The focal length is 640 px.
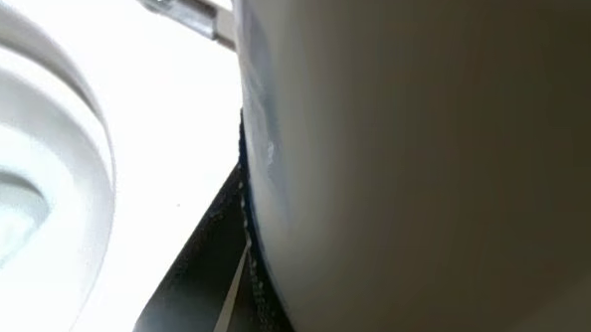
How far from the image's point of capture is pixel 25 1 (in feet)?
1.371

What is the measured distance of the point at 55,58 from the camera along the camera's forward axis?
16.91 inches

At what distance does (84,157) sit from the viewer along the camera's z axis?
0.469m

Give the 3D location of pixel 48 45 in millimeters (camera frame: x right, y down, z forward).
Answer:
(-154, -76, 425)

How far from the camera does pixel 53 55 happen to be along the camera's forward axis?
1.409ft

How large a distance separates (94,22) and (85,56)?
0.076ft

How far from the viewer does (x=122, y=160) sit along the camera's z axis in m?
0.402

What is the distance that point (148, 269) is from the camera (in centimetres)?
38.3

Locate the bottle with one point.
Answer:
[572,158]

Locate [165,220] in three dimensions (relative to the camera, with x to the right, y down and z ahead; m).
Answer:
(-0.077, 0.033, 0.395)

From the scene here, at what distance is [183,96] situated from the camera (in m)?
0.420

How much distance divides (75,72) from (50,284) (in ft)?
0.543

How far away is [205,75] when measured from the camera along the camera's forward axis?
1.394 ft
